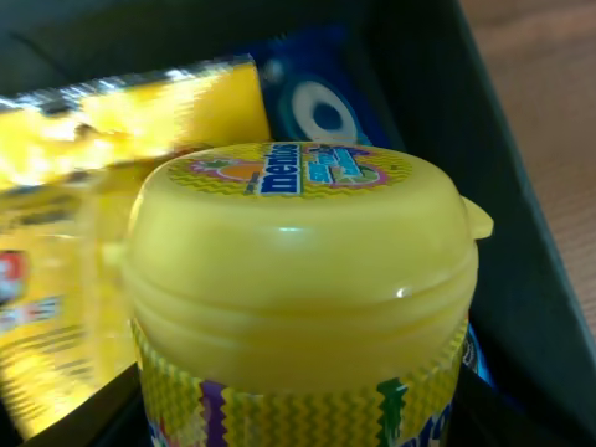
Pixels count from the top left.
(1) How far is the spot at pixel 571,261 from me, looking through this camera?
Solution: 7.5 in
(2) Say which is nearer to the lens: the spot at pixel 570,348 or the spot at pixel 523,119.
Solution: the spot at pixel 570,348
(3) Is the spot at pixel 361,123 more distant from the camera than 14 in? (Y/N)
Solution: N
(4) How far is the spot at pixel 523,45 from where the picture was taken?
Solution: 7.6 in
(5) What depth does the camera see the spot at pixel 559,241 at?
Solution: 7.5 in
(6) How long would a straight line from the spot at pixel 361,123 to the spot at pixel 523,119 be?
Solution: 3.6 in
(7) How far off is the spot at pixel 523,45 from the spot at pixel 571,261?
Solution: 4.2 in
